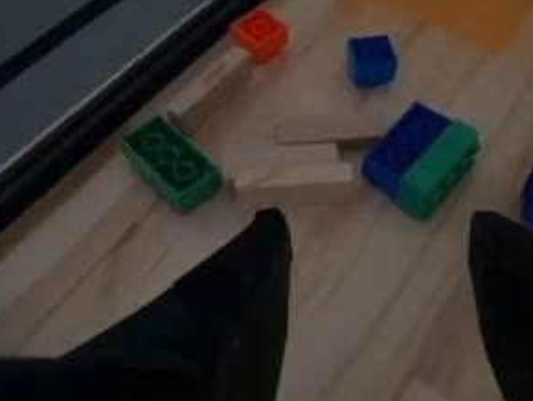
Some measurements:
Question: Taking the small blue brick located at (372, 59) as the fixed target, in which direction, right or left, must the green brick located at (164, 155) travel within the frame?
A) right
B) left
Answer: A

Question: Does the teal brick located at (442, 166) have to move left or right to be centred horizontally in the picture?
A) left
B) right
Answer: A

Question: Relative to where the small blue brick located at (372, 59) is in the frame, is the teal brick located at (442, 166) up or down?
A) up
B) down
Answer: B

